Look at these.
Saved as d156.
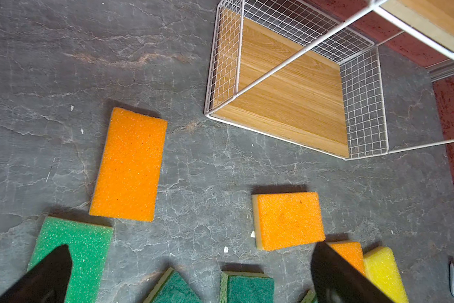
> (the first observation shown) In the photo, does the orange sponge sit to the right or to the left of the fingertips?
left
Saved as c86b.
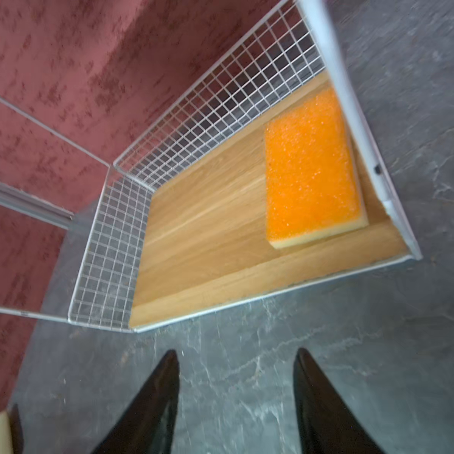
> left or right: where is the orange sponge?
right
